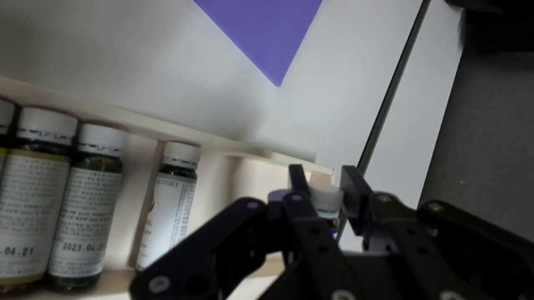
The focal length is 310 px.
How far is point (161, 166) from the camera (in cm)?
18.3
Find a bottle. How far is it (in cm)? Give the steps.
Position in the image: (165, 226)
Edges: (151, 204), (189, 213)
Size in pixels = √((189 − 151)² + (213 − 204)²) = 39 px
Actual size ≈ 2.2 cm
Distance from the camera = focal length × actual size ÷ size in pixels = 310 × 2.2 ÷ 39 = 17.5 cm
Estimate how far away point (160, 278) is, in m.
0.082
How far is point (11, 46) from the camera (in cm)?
14.5
